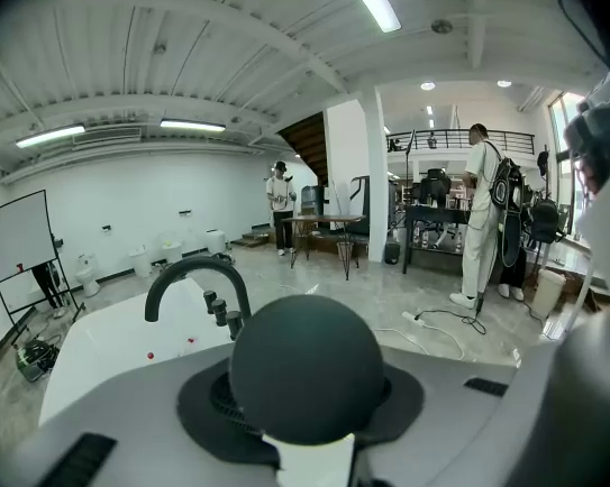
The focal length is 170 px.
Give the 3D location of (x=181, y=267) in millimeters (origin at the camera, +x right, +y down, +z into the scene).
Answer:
(-220, 41, 259)

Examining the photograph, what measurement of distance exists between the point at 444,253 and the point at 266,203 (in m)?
5.017

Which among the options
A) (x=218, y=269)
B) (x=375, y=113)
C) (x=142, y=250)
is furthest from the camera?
(x=142, y=250)

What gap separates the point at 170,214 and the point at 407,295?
4.701m

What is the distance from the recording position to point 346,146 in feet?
10.304

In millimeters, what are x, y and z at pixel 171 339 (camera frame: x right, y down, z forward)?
(-729, 518, 690)

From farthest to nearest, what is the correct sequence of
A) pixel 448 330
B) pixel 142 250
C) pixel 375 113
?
pixel 142 250, pixel 375 113, pixel 448 330

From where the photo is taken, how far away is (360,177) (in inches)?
118.78

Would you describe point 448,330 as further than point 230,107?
No

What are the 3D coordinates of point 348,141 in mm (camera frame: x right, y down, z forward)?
(888, -2053, 3134)

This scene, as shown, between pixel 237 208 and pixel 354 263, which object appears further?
pixel 237 208

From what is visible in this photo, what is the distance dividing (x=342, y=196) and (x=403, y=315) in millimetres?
2547

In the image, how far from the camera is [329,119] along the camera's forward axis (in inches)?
112.98

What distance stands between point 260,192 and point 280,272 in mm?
3658

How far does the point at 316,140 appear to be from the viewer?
381.7cm

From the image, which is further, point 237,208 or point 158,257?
point 237,208

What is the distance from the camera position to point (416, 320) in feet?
3.931

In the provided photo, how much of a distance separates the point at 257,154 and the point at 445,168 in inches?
329.85

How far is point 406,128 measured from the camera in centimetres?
595.5

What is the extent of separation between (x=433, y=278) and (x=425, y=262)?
634 mm

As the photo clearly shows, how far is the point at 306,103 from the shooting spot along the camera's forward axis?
2708 millimetres

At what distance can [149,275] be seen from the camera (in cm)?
249.6

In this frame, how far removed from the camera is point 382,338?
3.586ft
